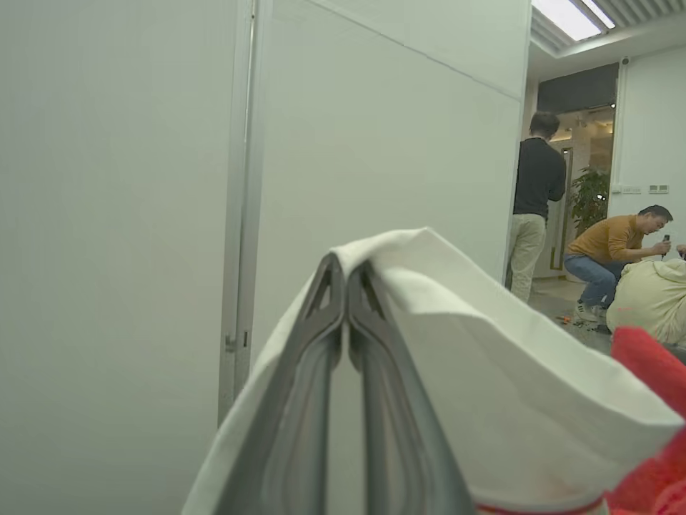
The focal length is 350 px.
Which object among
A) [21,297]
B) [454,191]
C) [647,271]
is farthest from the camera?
[647,271]

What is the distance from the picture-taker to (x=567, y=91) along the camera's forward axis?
3.921 m

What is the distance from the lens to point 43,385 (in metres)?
0.538

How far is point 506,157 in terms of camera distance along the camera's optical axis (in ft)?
3.896

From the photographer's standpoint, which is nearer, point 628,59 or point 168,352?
point 168,352

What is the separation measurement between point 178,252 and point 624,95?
4.624 m

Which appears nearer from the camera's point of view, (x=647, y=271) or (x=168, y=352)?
(x=168, y=352)

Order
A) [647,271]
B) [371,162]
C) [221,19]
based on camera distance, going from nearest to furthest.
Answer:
[221,19], [371,162], [647,271]

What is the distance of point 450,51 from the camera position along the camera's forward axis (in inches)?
38.48

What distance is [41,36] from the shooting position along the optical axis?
481 mm

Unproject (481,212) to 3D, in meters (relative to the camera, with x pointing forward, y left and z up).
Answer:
(1.145, -0.450, 0.150)

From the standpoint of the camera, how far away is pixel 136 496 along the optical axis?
641 millimetres

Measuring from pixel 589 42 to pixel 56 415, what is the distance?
4.760 metres

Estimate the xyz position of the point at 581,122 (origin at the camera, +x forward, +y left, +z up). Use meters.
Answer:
(3.874, -2.672, 1.515)

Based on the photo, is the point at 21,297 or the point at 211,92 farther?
the point at 211,92

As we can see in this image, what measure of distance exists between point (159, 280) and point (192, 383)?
0.705 feet

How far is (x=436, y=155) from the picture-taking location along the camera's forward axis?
0.994 m

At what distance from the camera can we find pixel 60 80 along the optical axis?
1.650 feet

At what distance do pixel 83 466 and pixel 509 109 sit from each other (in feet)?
4.756

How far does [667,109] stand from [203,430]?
15.190ft

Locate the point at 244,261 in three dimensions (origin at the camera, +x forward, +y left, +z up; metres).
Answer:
(0.711, 0.202, -0.007)

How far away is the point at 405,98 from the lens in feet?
2.962

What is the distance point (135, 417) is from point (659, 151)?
457.5 cm
